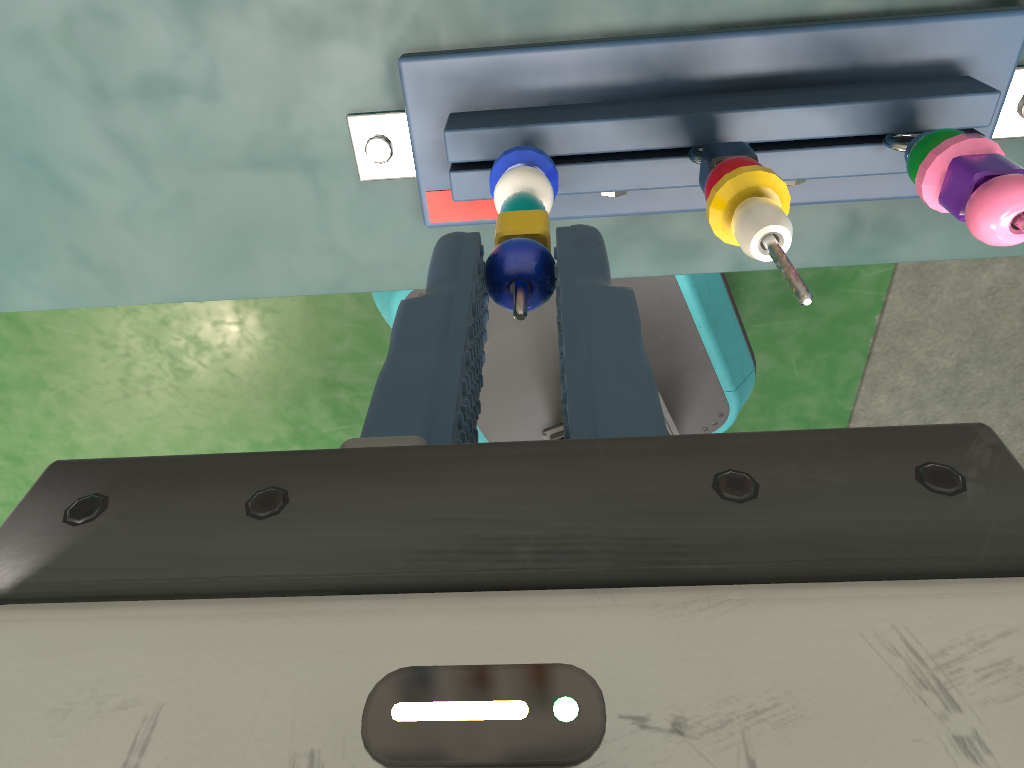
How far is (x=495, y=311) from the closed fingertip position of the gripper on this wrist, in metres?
0.723

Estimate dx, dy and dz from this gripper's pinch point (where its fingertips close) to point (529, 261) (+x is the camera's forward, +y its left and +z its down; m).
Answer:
(-0.011, -0.002, 0.001)

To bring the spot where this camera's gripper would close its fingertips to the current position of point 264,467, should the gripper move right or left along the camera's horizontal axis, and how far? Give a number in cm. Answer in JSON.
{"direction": "left", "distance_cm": 3.1}

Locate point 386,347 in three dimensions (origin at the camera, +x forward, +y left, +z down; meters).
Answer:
(1.249, 0.231, -0.067)

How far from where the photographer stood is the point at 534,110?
22.4cm

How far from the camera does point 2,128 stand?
24.5 centimetres

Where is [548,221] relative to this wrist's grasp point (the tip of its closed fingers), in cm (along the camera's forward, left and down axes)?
(0.8, -0.7, -1.3)

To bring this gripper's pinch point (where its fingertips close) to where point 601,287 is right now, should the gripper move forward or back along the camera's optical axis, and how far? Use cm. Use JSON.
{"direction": "back", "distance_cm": 3.2}

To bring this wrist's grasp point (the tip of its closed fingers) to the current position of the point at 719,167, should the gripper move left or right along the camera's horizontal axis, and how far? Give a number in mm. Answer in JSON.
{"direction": "right", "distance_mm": 54}

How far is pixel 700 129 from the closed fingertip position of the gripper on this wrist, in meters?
0.092

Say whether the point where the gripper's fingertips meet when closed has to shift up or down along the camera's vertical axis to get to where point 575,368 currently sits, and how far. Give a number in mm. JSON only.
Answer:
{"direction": "down", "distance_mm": 25}

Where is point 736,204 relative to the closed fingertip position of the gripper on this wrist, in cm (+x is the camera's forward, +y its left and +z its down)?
(1.4, -5.6, -1.8)

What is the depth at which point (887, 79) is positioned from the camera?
221mm

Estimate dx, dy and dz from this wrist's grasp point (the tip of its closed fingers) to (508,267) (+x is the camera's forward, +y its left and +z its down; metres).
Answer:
(-0.011, 0.003, 0.002)

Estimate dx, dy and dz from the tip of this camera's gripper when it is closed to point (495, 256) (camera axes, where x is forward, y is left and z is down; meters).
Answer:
(-0.008, 0.006, -0.001)

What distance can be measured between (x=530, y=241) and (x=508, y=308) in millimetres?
16

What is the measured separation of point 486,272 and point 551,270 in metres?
0.015

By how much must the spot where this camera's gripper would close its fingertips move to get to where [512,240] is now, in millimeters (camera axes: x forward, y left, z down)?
(-7, 2, -5)

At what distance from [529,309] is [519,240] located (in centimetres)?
1.6

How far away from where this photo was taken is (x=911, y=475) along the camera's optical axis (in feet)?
0.231
